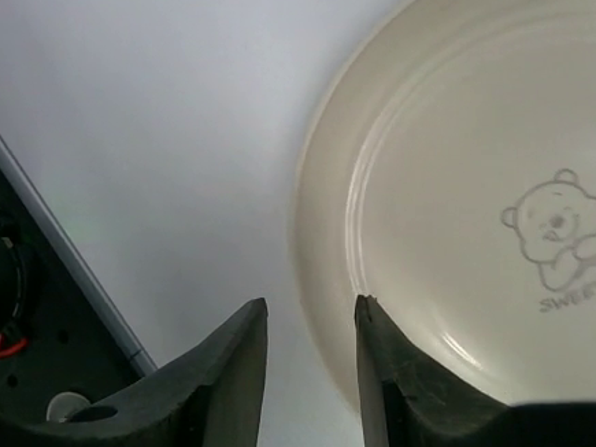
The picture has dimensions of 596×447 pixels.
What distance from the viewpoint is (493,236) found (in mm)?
197

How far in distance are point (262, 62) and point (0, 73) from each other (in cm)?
13.7

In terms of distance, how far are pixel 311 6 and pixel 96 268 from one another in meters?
0.151

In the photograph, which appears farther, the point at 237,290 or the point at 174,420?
the point at 237,290

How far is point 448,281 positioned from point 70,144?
0.182 m

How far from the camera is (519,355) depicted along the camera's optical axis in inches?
7.70

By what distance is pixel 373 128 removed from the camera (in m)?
0.209

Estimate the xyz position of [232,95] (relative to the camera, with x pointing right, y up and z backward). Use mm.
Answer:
(-27, 54, -230)

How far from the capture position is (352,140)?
21.2cm

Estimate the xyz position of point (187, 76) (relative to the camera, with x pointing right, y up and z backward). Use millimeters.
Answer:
(-47, 63, -237)

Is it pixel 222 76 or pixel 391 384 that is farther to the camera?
pixel 222 76

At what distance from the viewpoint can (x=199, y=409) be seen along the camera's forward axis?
3.06 inches

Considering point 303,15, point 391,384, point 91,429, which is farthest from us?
point 303,15

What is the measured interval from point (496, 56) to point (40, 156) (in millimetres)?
209

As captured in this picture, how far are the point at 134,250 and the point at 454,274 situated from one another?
0.463ft

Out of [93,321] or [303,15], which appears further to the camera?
[93,321]

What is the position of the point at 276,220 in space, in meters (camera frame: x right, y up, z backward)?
(-0.009, 0.001, -0.225)

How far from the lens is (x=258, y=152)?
0.227m

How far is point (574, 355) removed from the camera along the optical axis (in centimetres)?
19.0

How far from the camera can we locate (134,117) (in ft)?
0.811

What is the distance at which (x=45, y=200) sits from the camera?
26.5 centimetres

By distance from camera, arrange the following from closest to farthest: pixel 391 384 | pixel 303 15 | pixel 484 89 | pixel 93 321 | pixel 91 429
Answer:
pixel 91 429 → pixel 391 384 → pixel 484 89 → pixel 303 15 → pixel 93 321

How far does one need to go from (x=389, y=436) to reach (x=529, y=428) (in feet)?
0.117
